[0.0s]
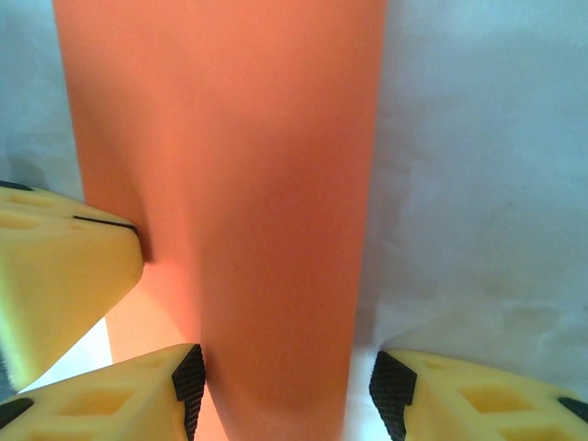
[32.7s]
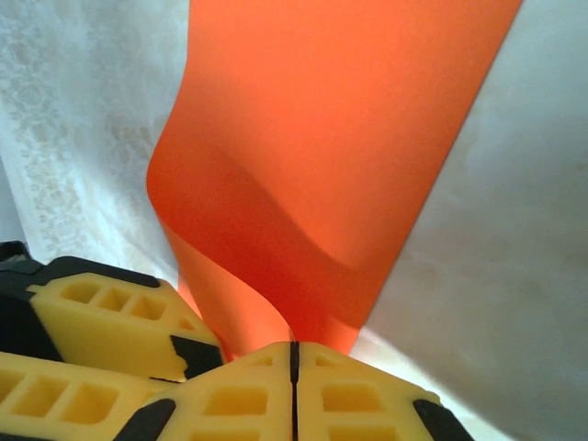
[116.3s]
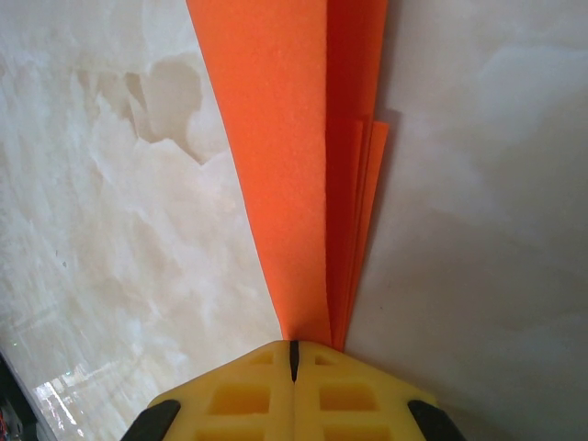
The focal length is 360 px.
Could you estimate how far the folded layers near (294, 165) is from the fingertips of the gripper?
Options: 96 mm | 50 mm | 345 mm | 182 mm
50 mm
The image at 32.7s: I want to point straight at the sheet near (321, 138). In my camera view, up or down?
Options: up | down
up
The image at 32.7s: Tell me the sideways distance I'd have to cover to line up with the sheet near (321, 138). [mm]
7 mm to the right
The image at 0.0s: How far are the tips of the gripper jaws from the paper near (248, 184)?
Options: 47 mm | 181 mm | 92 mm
47 mm
